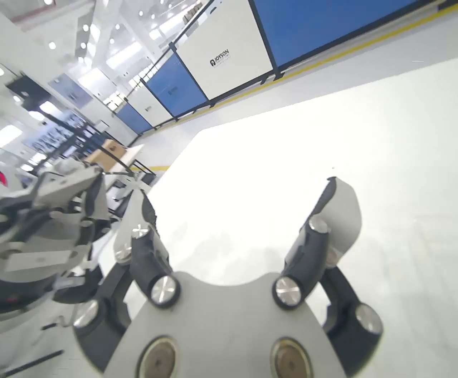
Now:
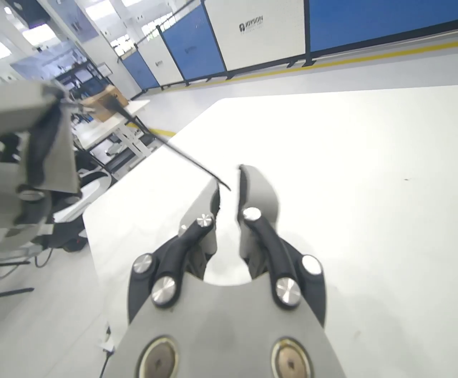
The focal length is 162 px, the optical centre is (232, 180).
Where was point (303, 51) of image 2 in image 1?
[271, 68]
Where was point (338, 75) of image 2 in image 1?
[307, 80]
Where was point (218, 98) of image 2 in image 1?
[205, 126]
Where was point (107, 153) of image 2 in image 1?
[115, 199]
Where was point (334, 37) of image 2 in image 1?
[294, 50]
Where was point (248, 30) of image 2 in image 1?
[218, 63]
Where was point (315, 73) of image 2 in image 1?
[286, 84]
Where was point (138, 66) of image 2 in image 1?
[131, 115]
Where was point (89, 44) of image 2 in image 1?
[85, 108]
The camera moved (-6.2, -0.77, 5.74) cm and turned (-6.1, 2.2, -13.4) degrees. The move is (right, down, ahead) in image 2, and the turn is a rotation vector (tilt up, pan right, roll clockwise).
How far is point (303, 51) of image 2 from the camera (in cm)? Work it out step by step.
Same point in image 1: (271, 68)
Lens distortion: small
With the camera's turn undone = (271, 68) rotated by (6.1, -2.2, 13.4) degrees = (296, 55)
Shift in x = 296 − 303 = -7 px, too small to triangulate
Depth by eye ≈ 197.9 cm
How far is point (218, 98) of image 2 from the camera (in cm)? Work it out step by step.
Same point in image 1: (205, 126)
Lens distortion: small
With the camera's turn undone = (205, 126) rotated by (6.1, -2.2, 13.4) degrees = (213, 100)
Shift in x = 213 − 218 = -5 px, too small to triangulate
Depth by eye ≈ 240.2 cm
